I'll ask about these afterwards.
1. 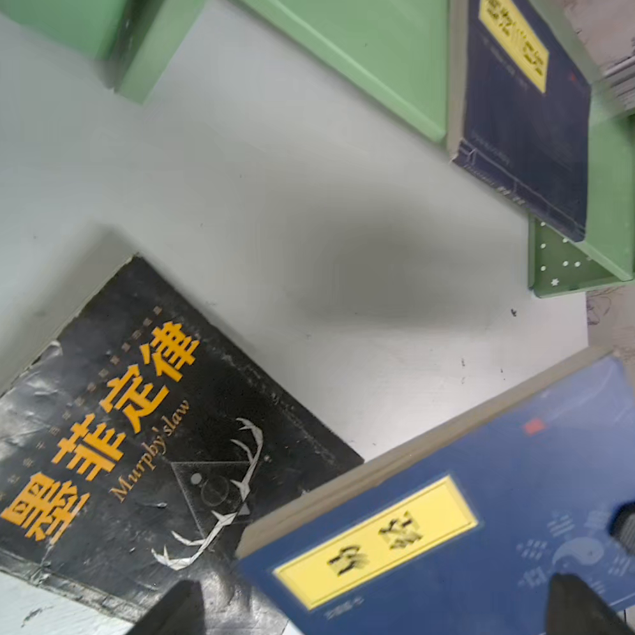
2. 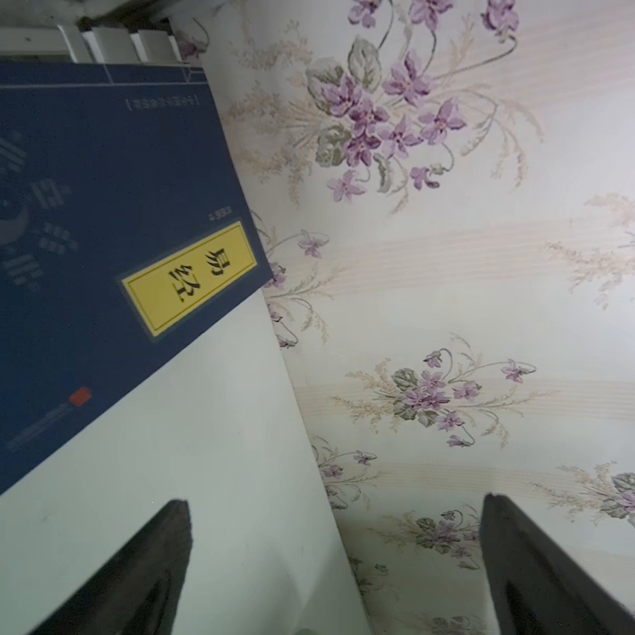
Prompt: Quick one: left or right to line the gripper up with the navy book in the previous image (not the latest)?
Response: Right

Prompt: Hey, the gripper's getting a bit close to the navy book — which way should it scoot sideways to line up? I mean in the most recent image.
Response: Left

